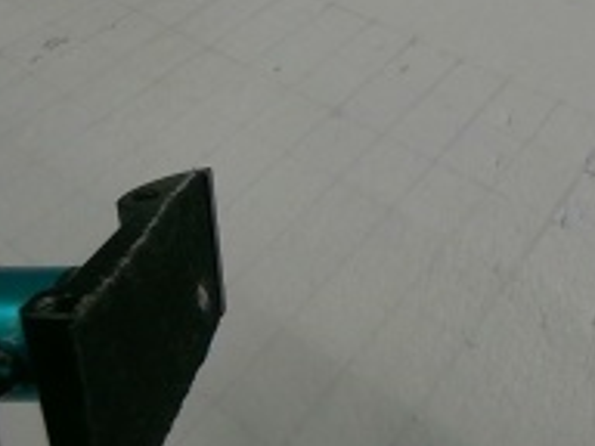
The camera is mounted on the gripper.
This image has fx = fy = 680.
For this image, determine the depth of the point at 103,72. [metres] approx. 0.242 m
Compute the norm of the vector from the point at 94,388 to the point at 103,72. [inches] approx. 7.5 in
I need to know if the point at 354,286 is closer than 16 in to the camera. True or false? true
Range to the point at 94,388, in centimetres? approx. 7.1 cm
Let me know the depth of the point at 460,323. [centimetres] approx. 16.7 cm
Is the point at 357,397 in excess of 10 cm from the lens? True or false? true
